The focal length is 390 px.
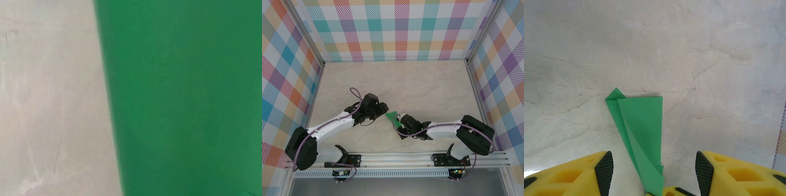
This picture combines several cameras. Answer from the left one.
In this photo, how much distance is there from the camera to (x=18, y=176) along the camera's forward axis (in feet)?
0.38

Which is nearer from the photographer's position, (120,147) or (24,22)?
(120,147)

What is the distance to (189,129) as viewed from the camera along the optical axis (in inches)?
4.04

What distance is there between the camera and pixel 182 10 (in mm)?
112

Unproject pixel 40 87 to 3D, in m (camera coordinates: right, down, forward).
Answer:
(-0.028, -0.003, 0.122)

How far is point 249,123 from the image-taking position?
9.8 centimetres

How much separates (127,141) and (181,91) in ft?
0.07

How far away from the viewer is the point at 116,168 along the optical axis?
107 millimetres

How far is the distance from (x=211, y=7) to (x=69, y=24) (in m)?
0.04

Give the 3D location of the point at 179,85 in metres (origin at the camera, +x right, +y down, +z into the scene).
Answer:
(0.013, -0.003, 0.107)

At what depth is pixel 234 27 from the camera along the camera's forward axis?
10.6cm

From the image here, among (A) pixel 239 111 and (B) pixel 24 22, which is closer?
(A) pixel 239 111

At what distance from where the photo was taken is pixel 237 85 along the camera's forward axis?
101mm

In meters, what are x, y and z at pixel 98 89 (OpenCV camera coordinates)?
(-0.010, -0.002, 0.115)

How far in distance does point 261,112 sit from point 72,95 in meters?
0.06

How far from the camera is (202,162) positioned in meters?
0.10

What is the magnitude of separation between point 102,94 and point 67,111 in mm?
12

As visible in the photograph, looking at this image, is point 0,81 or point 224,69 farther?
point 0,81

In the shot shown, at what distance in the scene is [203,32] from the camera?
0.11 m

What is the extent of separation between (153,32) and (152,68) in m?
0.01
